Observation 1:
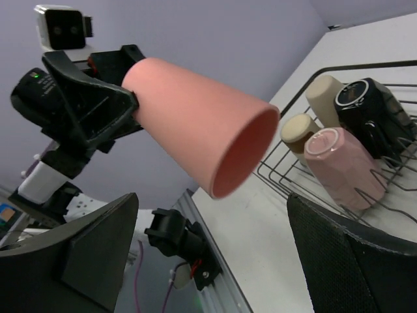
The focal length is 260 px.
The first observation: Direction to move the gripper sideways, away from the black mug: left.
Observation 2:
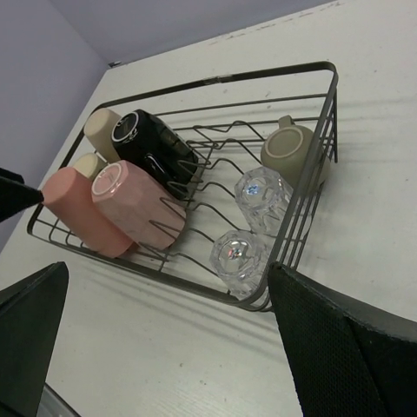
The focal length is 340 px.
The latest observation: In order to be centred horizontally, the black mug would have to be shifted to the right.
